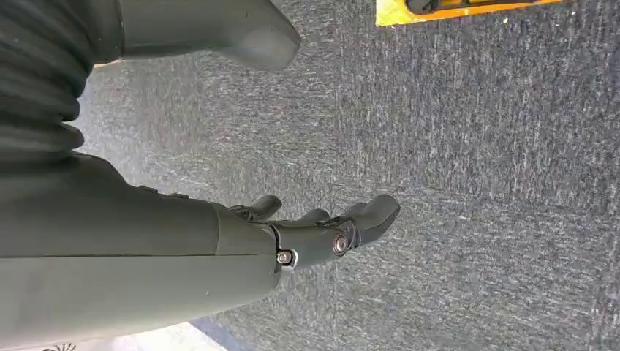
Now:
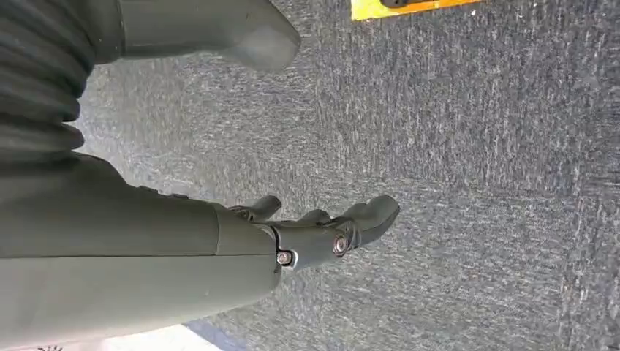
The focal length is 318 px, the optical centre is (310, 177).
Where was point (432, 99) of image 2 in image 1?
[458, 108]
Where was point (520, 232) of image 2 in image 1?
[548, 249]
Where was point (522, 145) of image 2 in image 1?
[553, 159]
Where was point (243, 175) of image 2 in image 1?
[258, 179]
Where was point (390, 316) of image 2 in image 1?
[406, 329]
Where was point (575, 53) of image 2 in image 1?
[615, 65]
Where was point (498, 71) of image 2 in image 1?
[530, 81]
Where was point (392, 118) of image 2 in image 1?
[415, 127]
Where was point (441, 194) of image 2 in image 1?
[464, 207]
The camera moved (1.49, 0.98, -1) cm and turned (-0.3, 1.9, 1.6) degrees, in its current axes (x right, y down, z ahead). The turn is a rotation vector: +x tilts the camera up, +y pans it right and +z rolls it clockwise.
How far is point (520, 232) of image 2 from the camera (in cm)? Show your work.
Same point in image 1: (548, 249)
Lens distortion: small
Without the rotation = (548, 249) rotated by (0.3, -1.9, -1.6) degrees = (534, 239)
Disparity in x = 534 − 520 = 14 px
Pixels from centre = 534 − 310 = 224 px
Depth = (focal length × move right − pixels from centre × move ahead) ÷ disparity = (318 × 1.49 − 224 × (-1)) ÷ 14 = (473.82 − (-224)) ÷ 14 = 697.82 ÷ 14 = 49.8 cm
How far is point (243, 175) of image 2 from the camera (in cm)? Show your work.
Same point in image 1: (258, 179)
Lens distortion: small
Without the rotation = (258, 179) rotated by (0.3, -1.9, -1.6) degrees = (247, 179)
Disparity in x = 247 − 243 = 4 px, too small to triangulate
Depth by eye ≈ 83.3 cm
